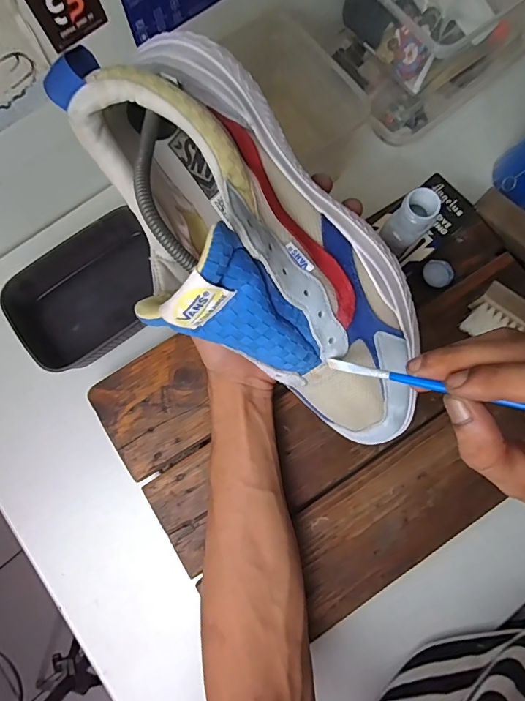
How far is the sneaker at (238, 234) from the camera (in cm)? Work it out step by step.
Edge pixels: (75, 46), (389, 441)
Real size across the view ≈ 31.0 cm
Size in pixels = √((389 - 75)² + (441 - 46)²) = 505 px
Focal length ≈ 430 px
Distance from the camera = focal length × real size / size in pixels = 430 × 31.0 / 505 = 26.4 cm
